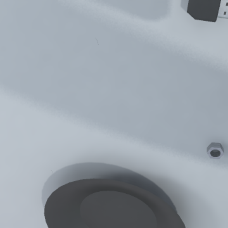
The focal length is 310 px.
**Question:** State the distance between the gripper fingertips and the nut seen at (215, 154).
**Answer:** About 191 millimetres from the nut seen at (215, 154).

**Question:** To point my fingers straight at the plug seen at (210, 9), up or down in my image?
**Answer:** Go up.

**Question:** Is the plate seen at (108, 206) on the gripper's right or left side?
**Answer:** I'm going with left.

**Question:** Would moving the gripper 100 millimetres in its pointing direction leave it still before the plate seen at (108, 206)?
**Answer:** yep

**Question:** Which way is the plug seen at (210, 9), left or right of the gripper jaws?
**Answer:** Right!

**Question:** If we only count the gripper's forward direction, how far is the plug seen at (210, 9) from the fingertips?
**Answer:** 137 millimetres more.

